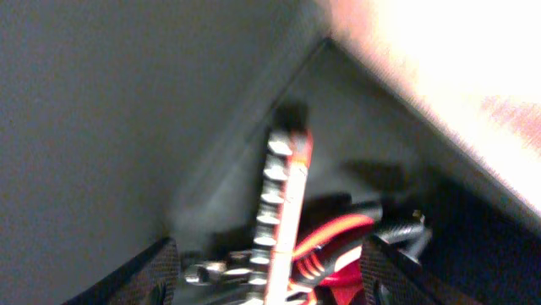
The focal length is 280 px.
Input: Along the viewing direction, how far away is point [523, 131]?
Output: 197 millimeters from the camera.
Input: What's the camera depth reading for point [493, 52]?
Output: Maybe 178 millimeters.
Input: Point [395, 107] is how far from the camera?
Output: That's 180 millimeters.
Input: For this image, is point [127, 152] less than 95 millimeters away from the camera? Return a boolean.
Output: false
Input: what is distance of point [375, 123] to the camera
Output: Approximately 181 millimeters.
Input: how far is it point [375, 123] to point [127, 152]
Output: Estimated: 161 millimeters.
